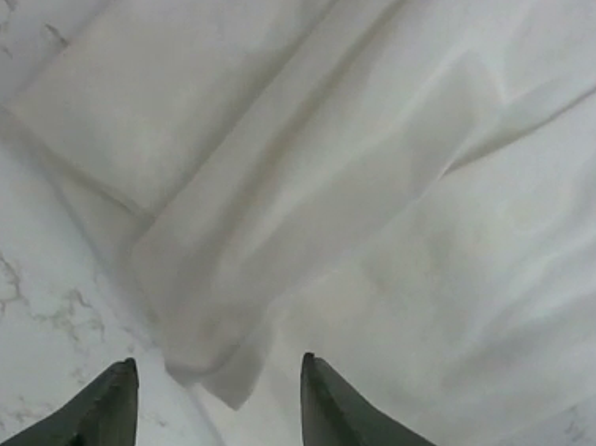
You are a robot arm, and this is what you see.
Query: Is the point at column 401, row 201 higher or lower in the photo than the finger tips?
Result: higher
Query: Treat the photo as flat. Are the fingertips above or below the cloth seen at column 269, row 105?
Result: below
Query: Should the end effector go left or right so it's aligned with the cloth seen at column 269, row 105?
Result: right
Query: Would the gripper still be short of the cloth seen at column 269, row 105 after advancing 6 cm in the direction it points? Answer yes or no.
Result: yes
